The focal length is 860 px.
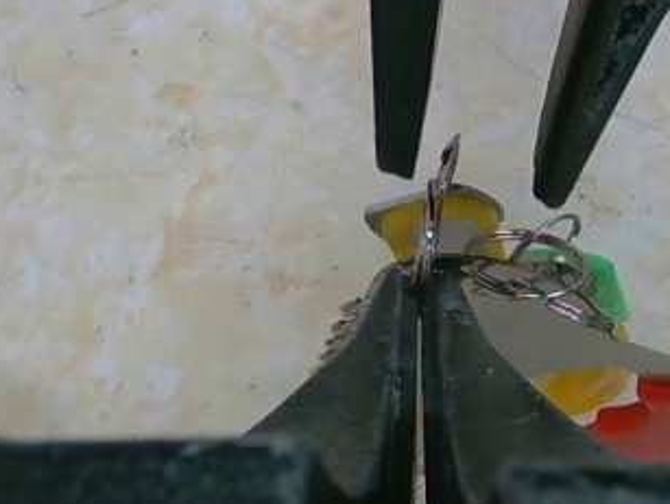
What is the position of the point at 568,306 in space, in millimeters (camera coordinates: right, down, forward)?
(39, 9, 142)

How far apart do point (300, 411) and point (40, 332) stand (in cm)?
27.8

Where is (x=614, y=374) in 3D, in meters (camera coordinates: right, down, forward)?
(0.054, 0.024, 0.163)

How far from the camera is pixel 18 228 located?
0.373 m

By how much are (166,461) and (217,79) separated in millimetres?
361

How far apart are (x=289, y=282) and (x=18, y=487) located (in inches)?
11.40

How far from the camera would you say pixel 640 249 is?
293 mm

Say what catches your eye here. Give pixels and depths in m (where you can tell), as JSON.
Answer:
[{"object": "keyring", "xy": [428, 241]}, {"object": "threaded keys", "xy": [638, 400], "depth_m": 0.170}]

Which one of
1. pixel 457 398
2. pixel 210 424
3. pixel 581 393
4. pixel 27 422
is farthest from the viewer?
pixel 27 422

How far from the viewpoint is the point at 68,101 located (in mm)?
401

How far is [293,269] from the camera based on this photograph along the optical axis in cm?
32.8

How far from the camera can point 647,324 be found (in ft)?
0.921

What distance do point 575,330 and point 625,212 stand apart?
0.562 feet

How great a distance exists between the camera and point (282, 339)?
1.035ft

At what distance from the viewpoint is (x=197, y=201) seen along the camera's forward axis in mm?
355

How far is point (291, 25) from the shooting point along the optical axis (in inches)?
15.28

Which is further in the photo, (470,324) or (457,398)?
(470,324)
